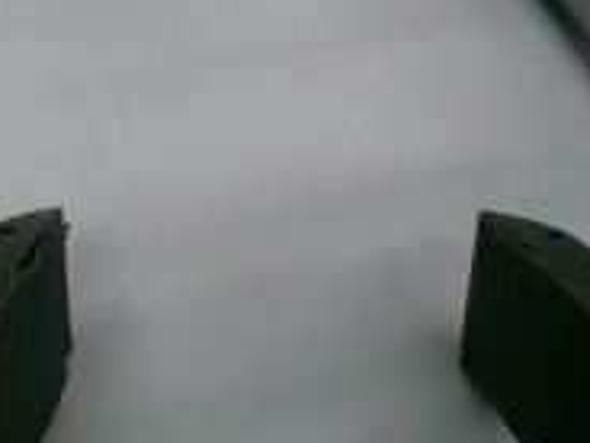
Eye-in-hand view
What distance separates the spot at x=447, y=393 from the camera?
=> Roughly 111 mm from the viewpoint.
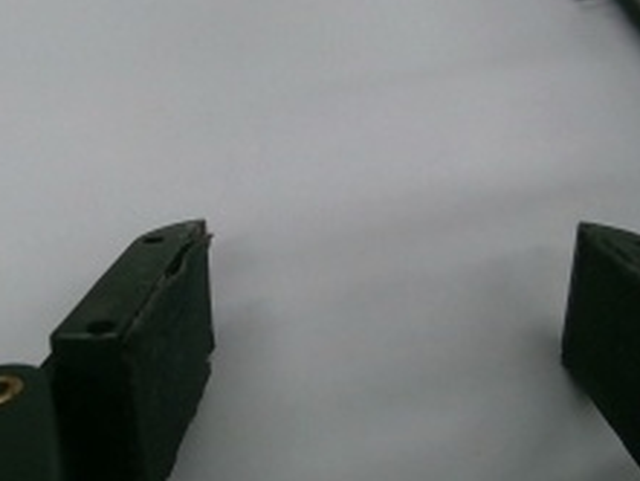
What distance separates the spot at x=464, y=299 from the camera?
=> Roughly 115 mm from the viewpoint.
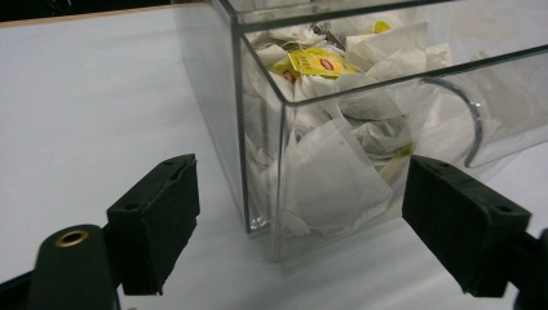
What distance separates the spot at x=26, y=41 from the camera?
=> Roughly 266 mm from the viewpoint.
